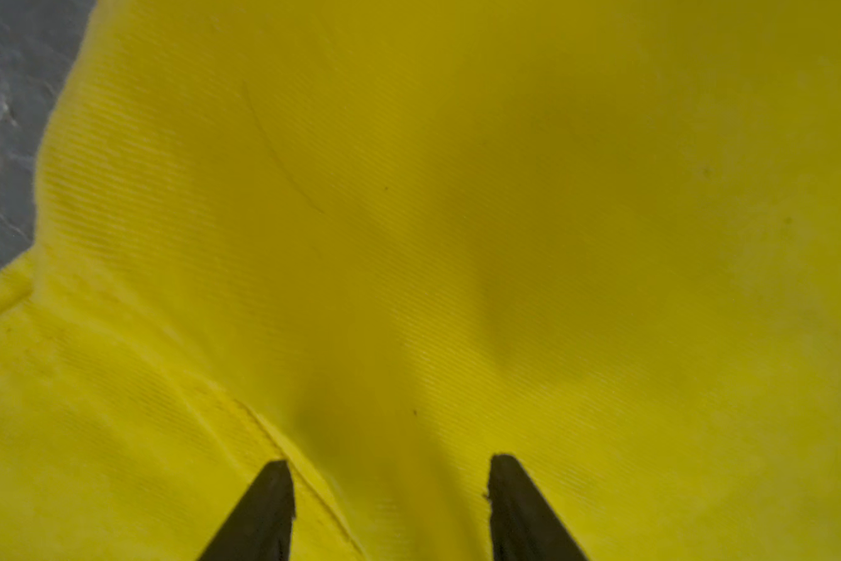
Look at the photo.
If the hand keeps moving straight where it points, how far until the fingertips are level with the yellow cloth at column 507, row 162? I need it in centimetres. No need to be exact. 4 cm
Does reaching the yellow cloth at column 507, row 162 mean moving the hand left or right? right
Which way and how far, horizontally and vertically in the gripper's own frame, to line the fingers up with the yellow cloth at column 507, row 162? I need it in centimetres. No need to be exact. right 3 cm, up 6 cm
